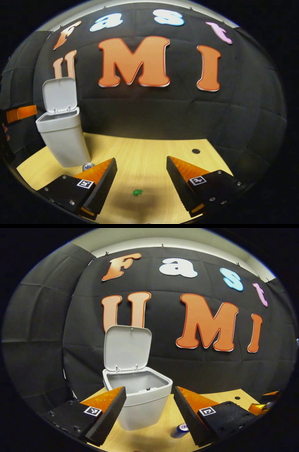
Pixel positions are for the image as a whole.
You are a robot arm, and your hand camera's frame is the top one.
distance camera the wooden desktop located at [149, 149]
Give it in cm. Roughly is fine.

~58 cm

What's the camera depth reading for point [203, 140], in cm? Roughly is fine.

~67 cm

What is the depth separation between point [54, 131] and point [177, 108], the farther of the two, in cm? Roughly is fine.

~32 cm

